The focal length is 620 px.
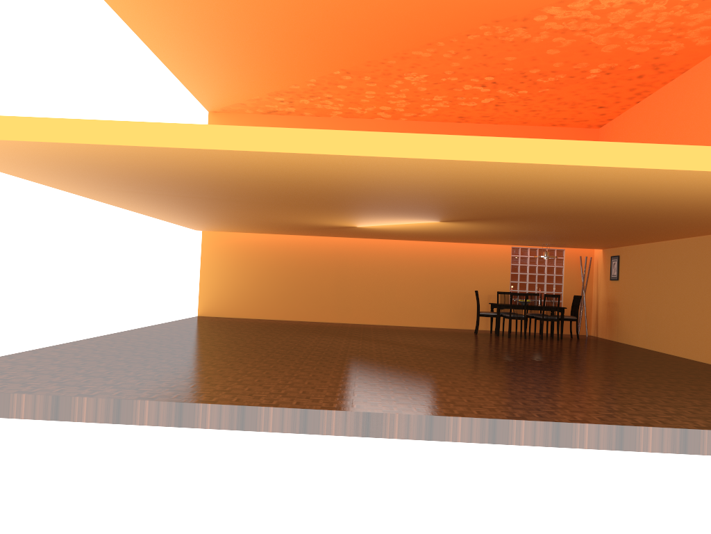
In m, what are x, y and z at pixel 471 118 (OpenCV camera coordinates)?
(2.29, -2.94, 12.21)

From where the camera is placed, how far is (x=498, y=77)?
975 cm

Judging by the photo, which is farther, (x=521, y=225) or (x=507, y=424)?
(x=521, y=225)

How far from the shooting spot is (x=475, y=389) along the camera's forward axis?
522 cm

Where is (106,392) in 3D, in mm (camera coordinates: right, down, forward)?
(-1759, 886, 4352)

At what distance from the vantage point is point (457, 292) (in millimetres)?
12492

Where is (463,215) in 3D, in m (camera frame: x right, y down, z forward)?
(1.29, -0.62, 7.34)

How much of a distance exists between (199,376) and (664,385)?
4404 millimetres

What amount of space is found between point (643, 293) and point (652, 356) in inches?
66.7

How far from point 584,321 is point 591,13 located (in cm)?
678

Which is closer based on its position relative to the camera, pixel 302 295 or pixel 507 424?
pixel 507 424

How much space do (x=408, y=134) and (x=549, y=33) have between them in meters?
4.90

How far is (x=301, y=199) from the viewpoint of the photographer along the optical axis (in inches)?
259

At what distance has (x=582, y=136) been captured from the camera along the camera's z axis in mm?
12516

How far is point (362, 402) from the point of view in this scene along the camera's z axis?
4.42 m

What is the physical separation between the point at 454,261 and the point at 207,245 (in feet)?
16.5

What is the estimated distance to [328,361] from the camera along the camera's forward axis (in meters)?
6.54

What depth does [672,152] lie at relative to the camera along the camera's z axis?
412 centimetres

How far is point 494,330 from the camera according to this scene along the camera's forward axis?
1246 centimetres

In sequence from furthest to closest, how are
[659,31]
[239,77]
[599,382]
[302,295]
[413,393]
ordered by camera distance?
[302,295]
[239,77]
[659,31]
[599,382]
[413,393]

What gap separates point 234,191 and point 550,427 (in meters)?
3.78

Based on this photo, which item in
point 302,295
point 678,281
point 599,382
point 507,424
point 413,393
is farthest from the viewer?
point 302,295

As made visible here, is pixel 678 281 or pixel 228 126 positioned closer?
pixel 228 126
